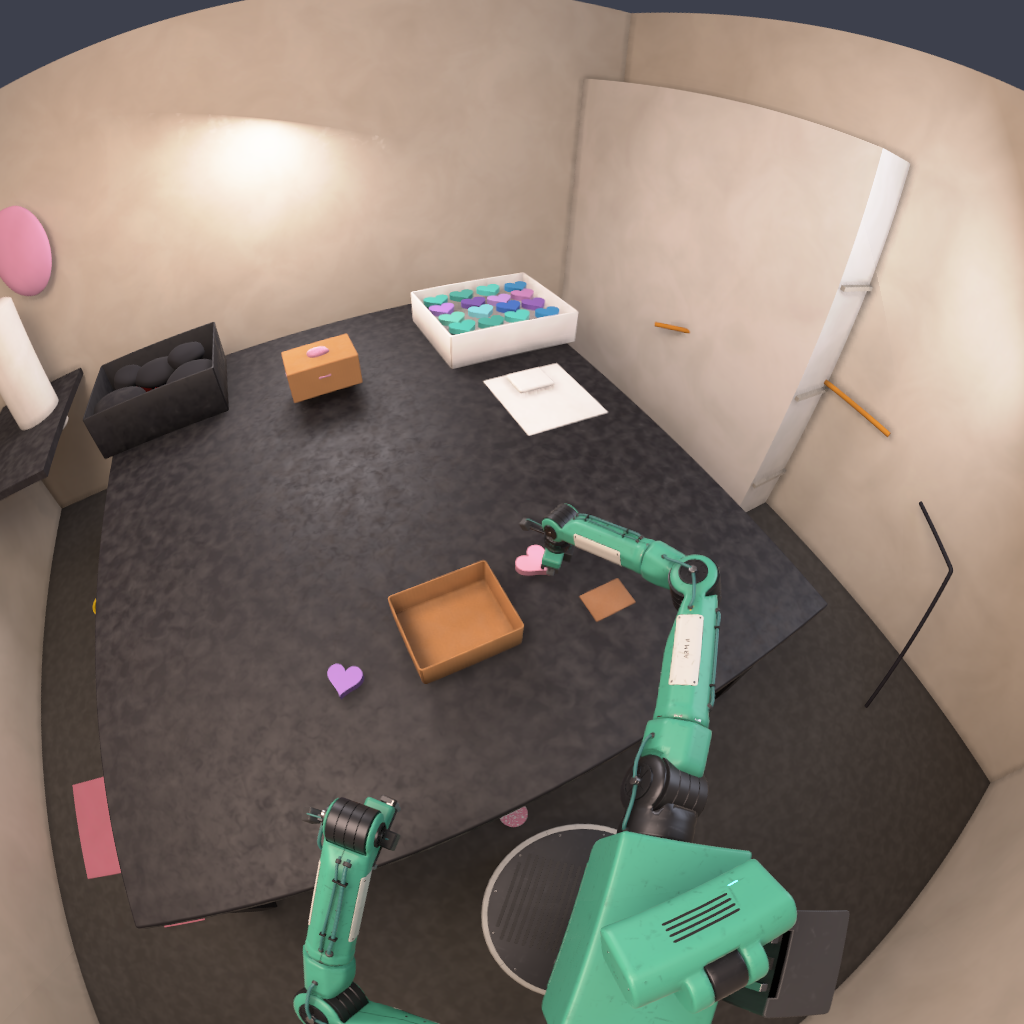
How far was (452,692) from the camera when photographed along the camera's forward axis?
44.41 inches

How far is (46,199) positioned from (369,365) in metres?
1.921

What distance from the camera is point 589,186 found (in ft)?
8.228

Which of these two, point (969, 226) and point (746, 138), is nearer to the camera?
point (969, 226)

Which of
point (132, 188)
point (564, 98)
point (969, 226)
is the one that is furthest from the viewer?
point (564, 98)

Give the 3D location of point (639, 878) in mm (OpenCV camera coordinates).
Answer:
(166, 476, 512)

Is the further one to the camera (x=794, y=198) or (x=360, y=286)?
(x=360, y=286)

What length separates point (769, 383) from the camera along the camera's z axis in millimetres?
1983

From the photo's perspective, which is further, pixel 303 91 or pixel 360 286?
pixel 360 286

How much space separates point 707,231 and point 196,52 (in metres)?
2.521

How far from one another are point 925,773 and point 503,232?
369.4 cm

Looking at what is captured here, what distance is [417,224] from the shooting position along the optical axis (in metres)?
2.414

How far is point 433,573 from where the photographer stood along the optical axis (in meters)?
1.352

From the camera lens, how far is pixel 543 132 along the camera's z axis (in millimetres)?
2285

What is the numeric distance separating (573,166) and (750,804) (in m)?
3.427

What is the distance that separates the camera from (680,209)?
201.7cm

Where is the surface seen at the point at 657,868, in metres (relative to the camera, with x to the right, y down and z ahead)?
(0.191, 0.469, 0.520)

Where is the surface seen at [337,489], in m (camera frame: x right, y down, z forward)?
(-0.564, -0.073, 1.544)

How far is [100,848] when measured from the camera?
118.3 cm

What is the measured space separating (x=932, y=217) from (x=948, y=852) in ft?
8.796

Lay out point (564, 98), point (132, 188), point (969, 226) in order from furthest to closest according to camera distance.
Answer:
point (564, 98), point (132, 188), point (969, 226)

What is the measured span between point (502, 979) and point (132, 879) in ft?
3.843

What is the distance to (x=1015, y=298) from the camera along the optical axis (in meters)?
1.001
